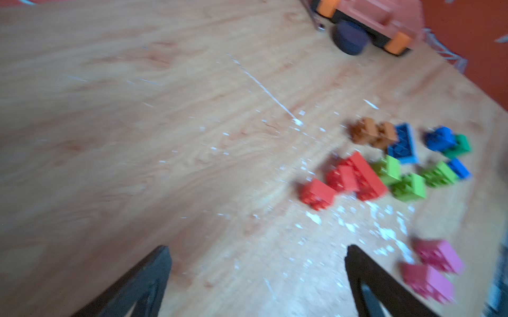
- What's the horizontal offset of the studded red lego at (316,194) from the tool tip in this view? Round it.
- Looks like 7 cm to the right.
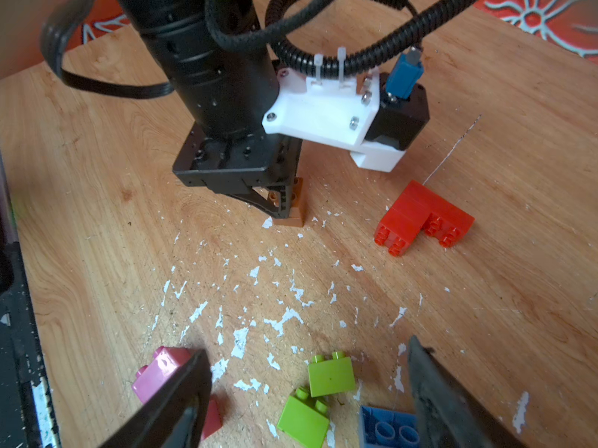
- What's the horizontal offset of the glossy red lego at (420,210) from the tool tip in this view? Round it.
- Looks like 10 cm to the right.
